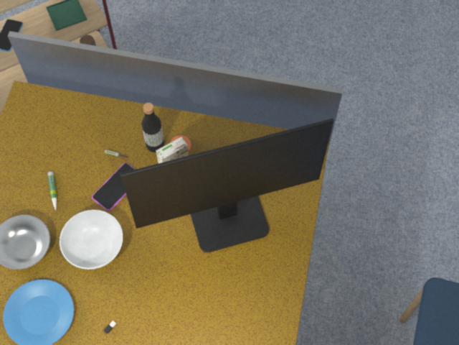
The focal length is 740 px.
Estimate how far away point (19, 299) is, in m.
2.174
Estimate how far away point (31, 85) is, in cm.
251.6
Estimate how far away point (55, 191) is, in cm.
232.6
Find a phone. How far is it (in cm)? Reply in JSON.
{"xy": [112, 189], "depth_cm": 233.6}
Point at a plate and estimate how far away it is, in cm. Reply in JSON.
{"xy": [38, 313], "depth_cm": 216.4}
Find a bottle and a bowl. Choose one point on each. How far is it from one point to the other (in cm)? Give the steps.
Bottle: at (152, 129), depth ≈ 227.5 cm
Bowl: at (91, 239), depth ≈ 226.5 cm
Offset across the image ≈ 38.5 cm
Depth offset = 227.5 - 226.5 = 1.0 cm
Distance = sqrt(offset across the image^2 + depth offset^2) = sqrt(38.5^2 + 1.0^2) = 38.5 cm
